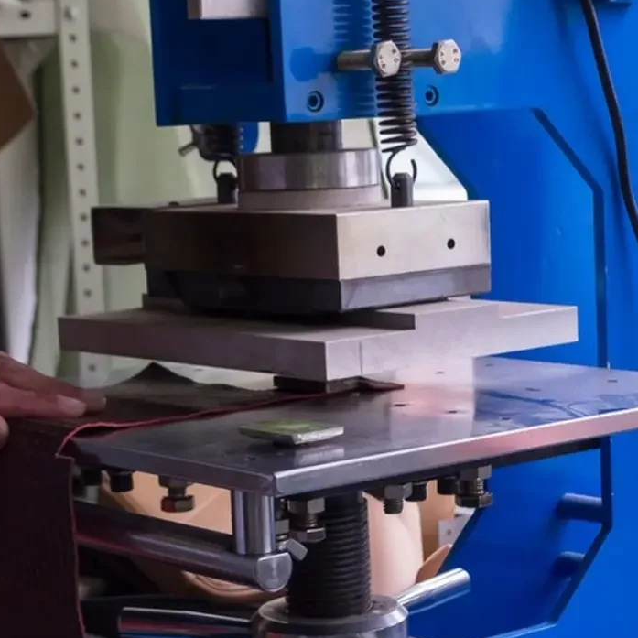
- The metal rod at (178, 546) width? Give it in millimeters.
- My estimate is 23 mm.
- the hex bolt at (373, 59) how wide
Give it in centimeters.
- I'd put it at 2.0 cm.
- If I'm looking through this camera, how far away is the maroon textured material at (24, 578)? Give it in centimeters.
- It's about 148.1 cm away.
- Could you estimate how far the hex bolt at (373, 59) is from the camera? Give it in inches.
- Roughly 57.3 in from the viewpoint.
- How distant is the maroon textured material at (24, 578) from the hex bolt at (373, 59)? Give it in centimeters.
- roughly 38.7 cm
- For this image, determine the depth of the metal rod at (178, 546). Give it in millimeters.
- I'd say 1402 mm.
